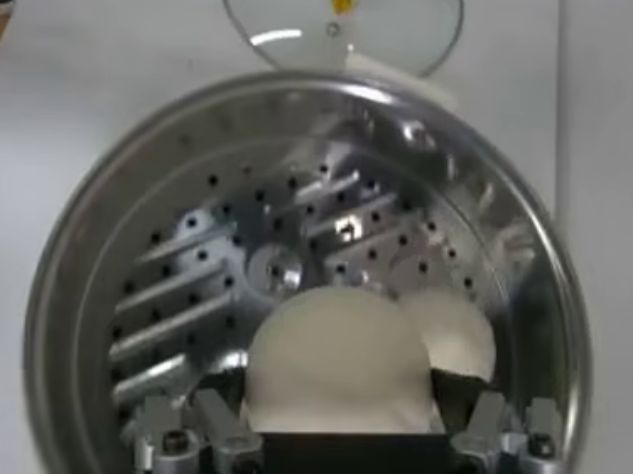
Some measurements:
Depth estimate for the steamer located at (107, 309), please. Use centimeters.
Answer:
33.6 centimeters
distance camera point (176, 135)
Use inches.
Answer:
12.6 inches
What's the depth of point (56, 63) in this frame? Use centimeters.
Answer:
55.5 centimeters
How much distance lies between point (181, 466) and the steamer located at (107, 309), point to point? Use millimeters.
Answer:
215 millimeters
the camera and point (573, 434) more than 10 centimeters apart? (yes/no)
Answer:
yes
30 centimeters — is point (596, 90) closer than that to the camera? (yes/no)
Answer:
no
